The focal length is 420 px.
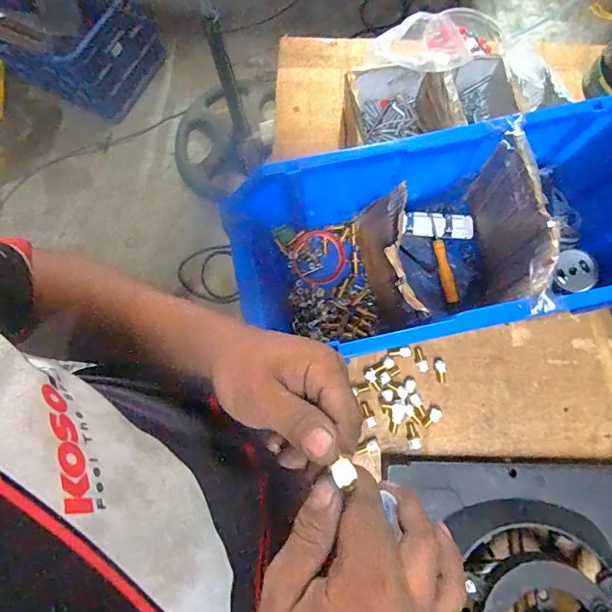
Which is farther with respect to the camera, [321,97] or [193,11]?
[193,11]

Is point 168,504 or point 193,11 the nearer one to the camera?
point 168,504

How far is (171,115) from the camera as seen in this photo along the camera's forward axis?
4.849ft

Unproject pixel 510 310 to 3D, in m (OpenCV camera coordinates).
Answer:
(0.186, 0.002, 0.380)

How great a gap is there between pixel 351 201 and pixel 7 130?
60.15 inches

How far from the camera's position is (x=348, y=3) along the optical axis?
1523mm

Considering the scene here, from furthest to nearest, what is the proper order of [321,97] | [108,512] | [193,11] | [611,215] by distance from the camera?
1. [193,11]
2. [321,97]
3. [611,215]
4. [108,512]

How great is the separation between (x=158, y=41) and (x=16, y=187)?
735 mm

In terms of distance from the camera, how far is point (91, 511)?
0.201 meters

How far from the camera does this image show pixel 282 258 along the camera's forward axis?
1.807 feet

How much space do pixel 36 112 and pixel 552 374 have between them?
1.756 m

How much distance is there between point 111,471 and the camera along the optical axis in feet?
0.715

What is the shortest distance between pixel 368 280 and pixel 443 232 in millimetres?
118

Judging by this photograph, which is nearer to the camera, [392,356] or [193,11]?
[392,356]

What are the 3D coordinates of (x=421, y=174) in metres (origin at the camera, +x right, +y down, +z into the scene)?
(0.134, -0.153, 0.468)

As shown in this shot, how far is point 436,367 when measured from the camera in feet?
1.736

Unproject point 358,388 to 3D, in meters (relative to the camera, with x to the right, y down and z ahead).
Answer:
(0.066, 0.099, 0.537)

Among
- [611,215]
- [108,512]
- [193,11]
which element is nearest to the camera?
[108,512]

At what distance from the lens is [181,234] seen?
1.510 m

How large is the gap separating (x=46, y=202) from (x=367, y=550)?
1.704m

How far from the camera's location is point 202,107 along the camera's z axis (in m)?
1.479

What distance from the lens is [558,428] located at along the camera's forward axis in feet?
1.741

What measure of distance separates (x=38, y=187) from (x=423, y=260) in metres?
1.535
